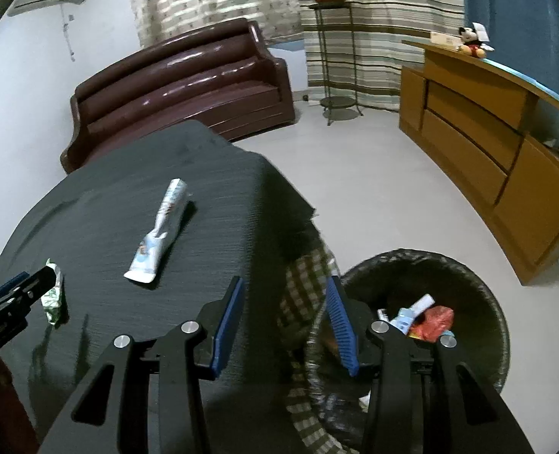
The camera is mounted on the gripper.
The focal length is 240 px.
[request] Is it the case that the plant stand at (332, 55) is closer to the camera than the spot at pixel (450, 392)? Yes or no?
[reply] No
[request] How far into the scene is the black-lined bin at (477, 284), counting from the camera?
[reply] 0.198 meters
[request] closest to cam between the spot at pixel (252, 57) and the wooden counter at (477, 131)?
[reply] The wooden counter at (477, 131)
[request] Relative to the camera, is the spot at pixel (212, 248) farther off than the spot at pixel (408, 230)? Yes or no?
[reply] No
[request] In this photo, does the spot at pixel (408, 67) lie less than 2 meters from the point the shot was taken from? Yes or no?
[reply] Yes
[request] How far away does the spot at pixel (176, 98) sit from the point where this was shot?
[reply] 1.541 meters
[request] Please determine how far apart the spot at pixel (408, 67) and the plant stand at (332, 55) are.
[reply] 0.666 meters
